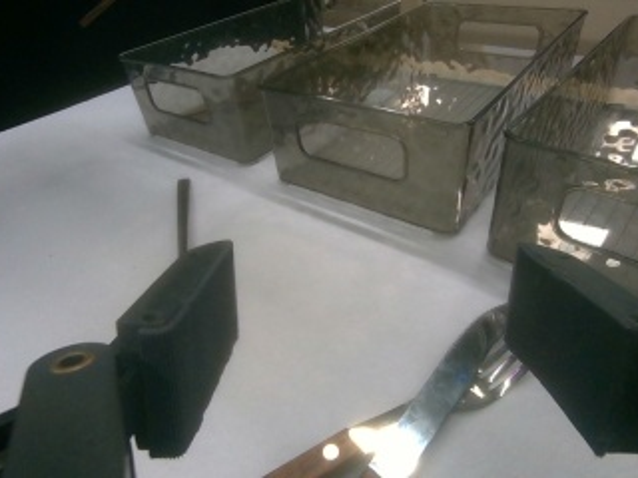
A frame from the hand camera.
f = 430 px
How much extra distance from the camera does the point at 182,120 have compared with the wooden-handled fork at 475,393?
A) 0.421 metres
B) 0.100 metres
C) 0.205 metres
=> C
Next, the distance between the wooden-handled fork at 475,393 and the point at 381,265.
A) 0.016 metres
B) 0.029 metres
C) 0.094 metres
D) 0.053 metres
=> C
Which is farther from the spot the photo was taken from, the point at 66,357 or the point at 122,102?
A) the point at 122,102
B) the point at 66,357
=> A
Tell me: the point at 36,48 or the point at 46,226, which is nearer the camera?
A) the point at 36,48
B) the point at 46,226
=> B
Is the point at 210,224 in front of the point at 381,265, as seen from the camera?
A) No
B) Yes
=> A
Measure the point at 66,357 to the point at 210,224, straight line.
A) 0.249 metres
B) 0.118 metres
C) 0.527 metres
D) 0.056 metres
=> A
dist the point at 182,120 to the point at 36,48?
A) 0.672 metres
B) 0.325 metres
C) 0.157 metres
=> B
